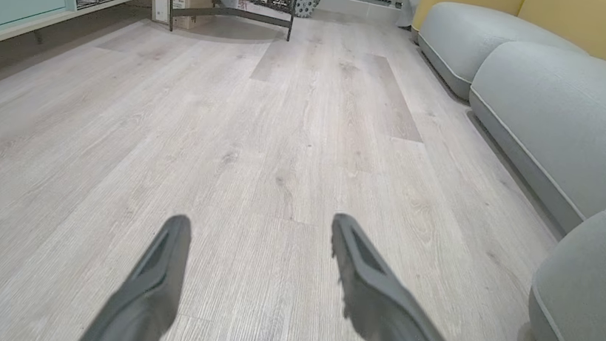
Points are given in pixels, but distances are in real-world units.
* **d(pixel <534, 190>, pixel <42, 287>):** 1.34 m.
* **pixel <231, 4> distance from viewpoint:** 2.80 m.
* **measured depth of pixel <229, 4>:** 2.79 m.
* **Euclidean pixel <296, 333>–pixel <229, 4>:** 2.73 m.
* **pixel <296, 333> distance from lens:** 0.63 m.
